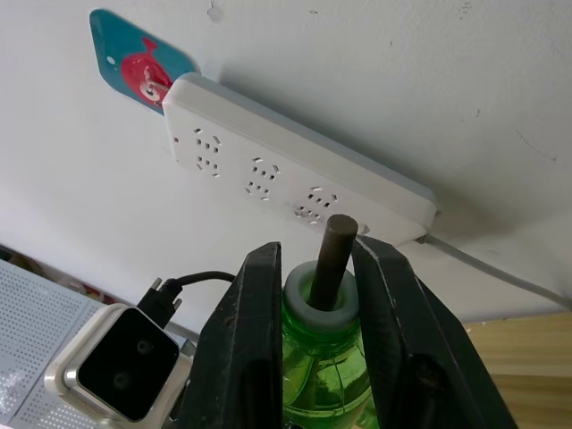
dist the dark wick @ (332,254) to point (186,85) (centimeters): 15
point (320,44) to point (91,33) straight line (centimeters): 14
which nearer point (359,307) or point (186,85): point (359,307)
